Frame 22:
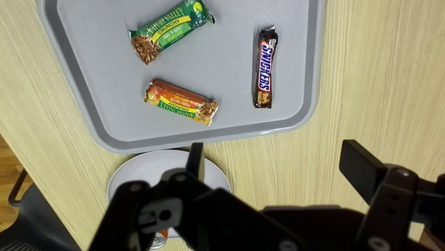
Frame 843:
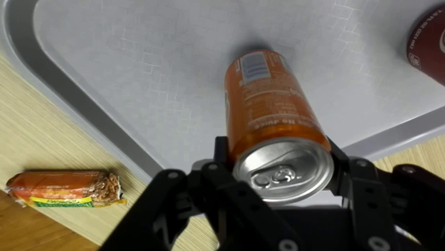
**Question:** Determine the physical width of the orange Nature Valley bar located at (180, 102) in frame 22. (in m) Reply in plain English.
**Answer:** It's about 0.043 m across.

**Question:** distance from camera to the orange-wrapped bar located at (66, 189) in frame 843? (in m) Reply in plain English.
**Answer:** Looks like 0.279 m.

